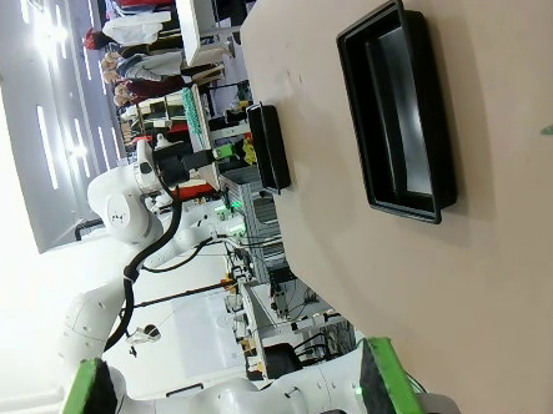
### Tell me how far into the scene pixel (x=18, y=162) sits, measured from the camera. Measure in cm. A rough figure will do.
Approximately 366 centimeters.

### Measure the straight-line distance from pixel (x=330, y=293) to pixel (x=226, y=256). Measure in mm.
Roughly 2336 millimeters in a straight line.

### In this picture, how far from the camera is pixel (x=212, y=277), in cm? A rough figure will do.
About 340 centimeters.

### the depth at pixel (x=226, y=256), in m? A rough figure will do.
3.10 meters or so.

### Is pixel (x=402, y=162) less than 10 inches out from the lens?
nope

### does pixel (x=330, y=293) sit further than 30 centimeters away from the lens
yep

